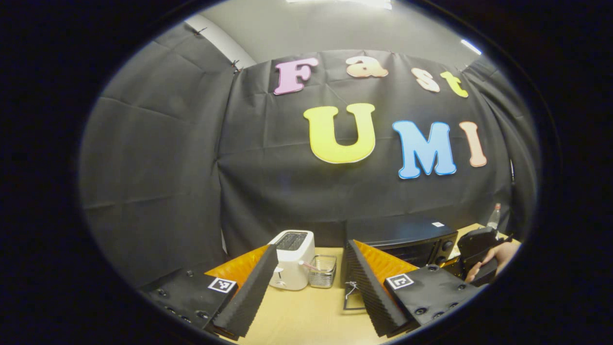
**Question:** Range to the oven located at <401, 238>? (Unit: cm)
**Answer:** around 33.3 centimeters

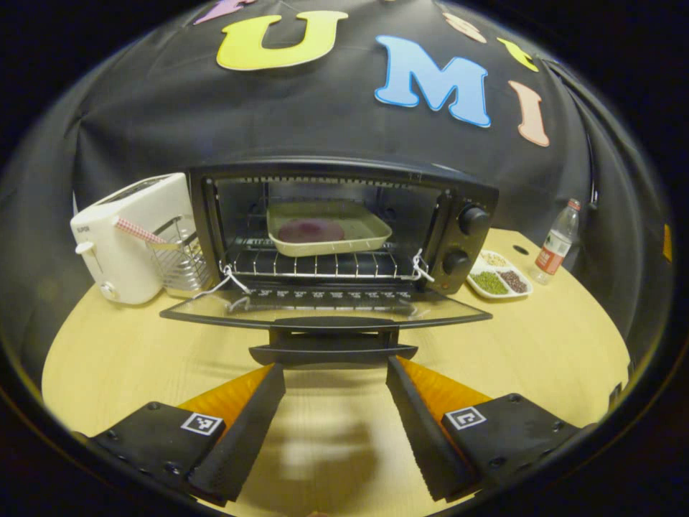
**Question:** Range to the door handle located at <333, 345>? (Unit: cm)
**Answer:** around 14.2 centimeters

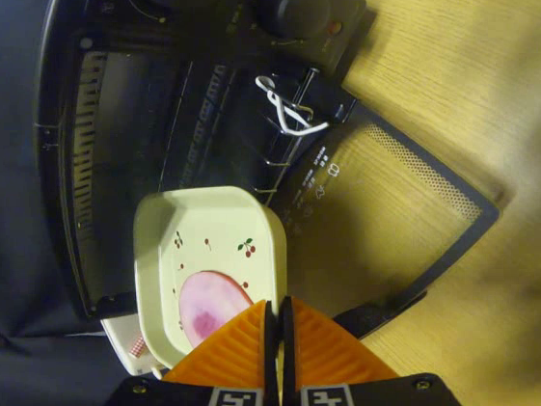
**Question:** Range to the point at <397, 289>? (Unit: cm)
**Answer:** around 18.8 centimeters

